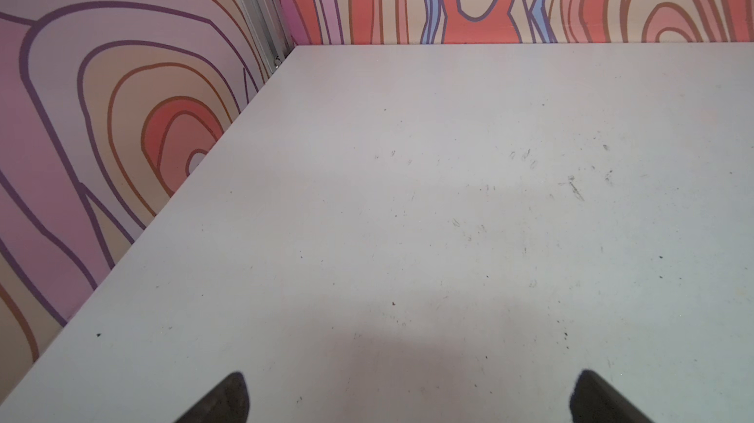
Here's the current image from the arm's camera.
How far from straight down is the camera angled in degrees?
Approximately 43 degrees
